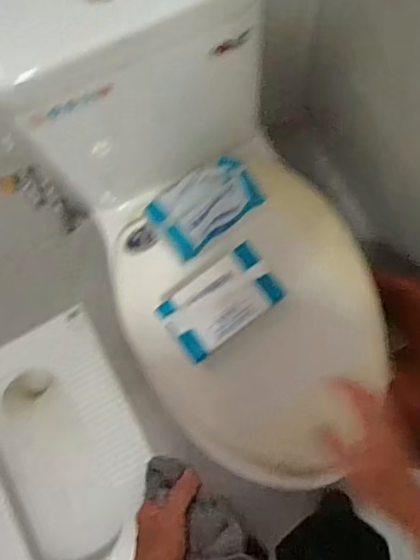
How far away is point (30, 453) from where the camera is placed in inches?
46.89

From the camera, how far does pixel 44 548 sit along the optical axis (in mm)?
1140

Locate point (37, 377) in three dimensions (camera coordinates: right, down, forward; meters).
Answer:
(-0.411, 0.230, 1.278)

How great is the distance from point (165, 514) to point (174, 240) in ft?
1.131

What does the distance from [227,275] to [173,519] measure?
30.1 cm

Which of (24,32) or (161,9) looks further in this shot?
(24,32)

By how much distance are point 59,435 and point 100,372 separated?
0.162 meters

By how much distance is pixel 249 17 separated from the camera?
0.550 meters

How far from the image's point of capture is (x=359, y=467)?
486mm

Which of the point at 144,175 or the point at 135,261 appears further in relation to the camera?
the point at 144,175

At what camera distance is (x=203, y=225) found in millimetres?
706

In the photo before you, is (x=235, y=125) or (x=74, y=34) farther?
(x=235, y=125)

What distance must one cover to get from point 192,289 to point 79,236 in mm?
658

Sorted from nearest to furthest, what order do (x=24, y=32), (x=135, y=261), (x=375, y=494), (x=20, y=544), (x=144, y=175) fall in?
1. (x=375, y=494)
2. (x=24, y=32)
3. (x=135, y=261)
4. (x=144, y=175)
5. (x=20, y=544)

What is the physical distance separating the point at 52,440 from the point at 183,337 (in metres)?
0.661

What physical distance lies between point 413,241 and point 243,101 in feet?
1.375

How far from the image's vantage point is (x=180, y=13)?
50.6 cm

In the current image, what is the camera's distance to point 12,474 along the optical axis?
118.5 cm

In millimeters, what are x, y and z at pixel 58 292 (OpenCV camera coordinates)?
(-372, 29, 1303)

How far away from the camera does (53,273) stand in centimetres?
127.8

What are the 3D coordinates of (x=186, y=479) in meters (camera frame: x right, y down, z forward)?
(-0.022, 0.193, 0.514)

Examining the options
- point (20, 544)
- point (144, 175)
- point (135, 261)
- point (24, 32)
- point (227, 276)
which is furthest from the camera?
point (20, 544)

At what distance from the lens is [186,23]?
528mm
